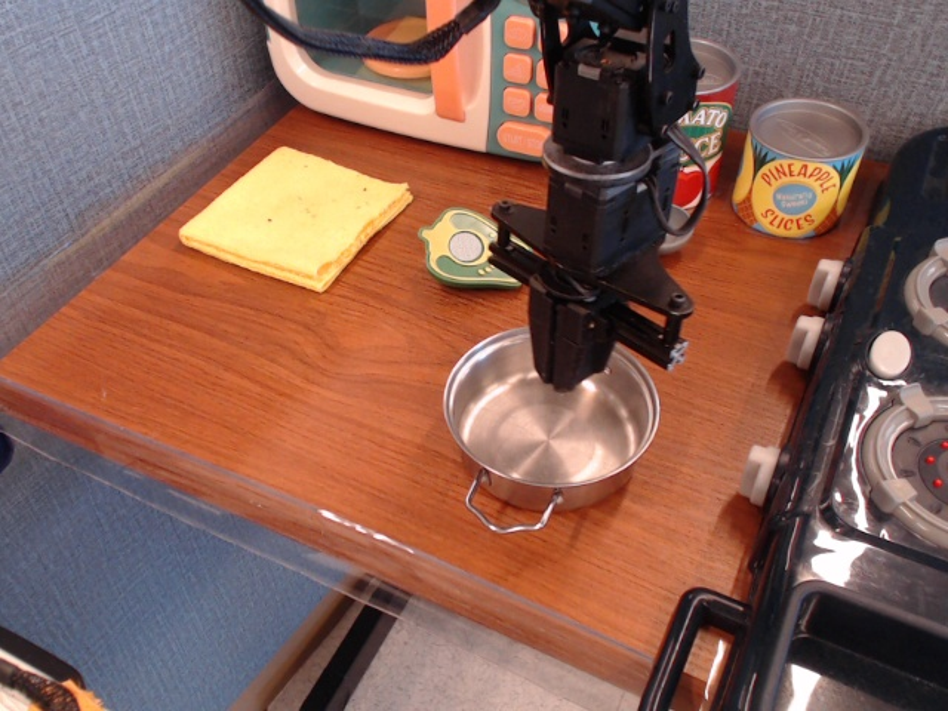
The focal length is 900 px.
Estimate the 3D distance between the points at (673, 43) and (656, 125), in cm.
2.7
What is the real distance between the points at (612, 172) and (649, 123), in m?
0.021
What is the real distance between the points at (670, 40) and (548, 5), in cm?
4.2
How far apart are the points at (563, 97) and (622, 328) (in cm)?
9.4
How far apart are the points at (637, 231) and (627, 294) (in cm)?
2.9
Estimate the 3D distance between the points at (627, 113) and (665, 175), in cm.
4.6
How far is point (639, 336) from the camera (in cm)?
35.2
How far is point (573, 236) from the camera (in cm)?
34.7
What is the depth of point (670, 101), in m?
0.315
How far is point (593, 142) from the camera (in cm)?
32.0
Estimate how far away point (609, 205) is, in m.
0.331
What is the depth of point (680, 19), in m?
0.295
